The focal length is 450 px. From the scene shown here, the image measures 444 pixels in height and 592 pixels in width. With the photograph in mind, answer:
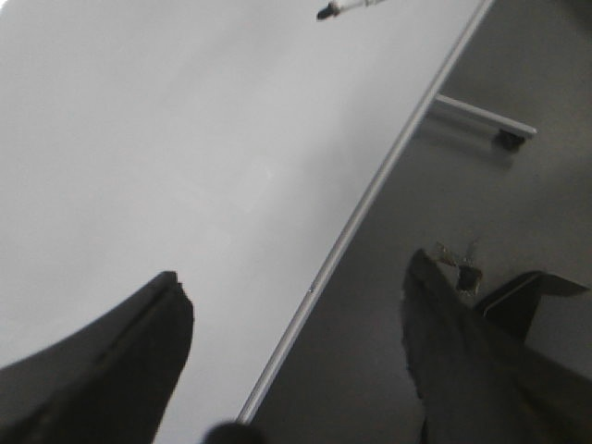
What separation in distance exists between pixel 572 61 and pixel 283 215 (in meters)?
1.173

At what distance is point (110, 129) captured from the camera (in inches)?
12.54

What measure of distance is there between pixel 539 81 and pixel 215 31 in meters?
1.144

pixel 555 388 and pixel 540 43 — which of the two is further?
pixel 540 43

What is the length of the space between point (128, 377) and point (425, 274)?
0.058 m

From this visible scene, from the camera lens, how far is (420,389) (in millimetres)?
84

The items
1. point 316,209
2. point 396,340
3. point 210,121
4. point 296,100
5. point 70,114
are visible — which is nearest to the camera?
point 70,114

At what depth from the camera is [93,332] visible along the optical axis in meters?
0.073

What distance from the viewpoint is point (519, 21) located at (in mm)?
1306

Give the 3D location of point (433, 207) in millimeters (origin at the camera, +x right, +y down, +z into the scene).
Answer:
(351, 16, 1168)

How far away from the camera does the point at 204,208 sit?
0.371 meters

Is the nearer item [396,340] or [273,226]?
[273,226]

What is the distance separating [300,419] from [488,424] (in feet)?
3.570

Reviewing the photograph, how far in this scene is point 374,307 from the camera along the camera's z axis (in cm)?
110.4

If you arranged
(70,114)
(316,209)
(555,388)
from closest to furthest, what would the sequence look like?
1. (555,388)
2. (70,114)
3. (316,209)

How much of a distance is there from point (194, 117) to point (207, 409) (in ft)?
0.836

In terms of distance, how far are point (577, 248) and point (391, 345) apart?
488 millimetres

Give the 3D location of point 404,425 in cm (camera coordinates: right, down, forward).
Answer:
(23.4, 48.8, 99.4)

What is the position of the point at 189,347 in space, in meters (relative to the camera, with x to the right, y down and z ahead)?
(-0.023, 0.032, 0.099)

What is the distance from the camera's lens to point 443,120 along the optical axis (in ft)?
4.105

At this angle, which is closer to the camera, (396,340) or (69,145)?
(69,145)

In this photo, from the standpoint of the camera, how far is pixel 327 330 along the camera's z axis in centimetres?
110.6

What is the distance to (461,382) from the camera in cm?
6.9
